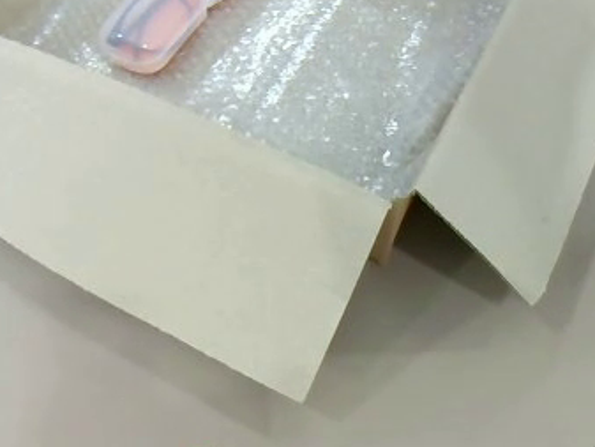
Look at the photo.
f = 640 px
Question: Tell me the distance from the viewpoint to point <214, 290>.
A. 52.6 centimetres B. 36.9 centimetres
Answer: B

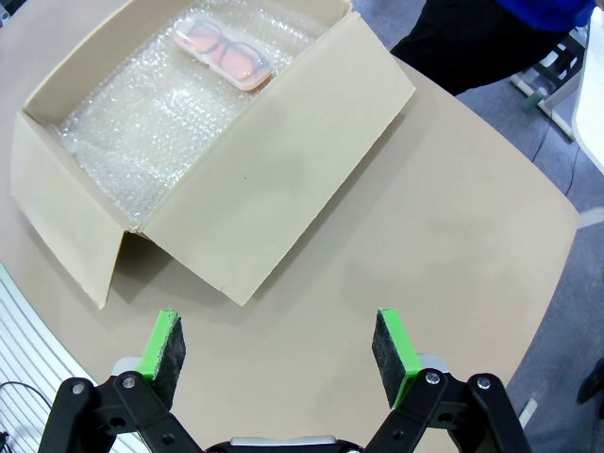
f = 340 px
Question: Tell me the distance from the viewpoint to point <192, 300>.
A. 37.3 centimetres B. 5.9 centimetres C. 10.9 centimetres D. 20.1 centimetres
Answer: A

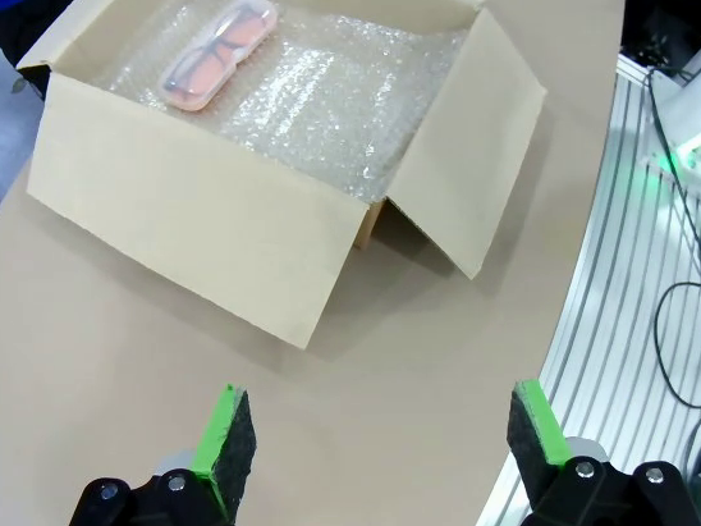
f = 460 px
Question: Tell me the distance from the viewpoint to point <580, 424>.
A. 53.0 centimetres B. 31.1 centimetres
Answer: A

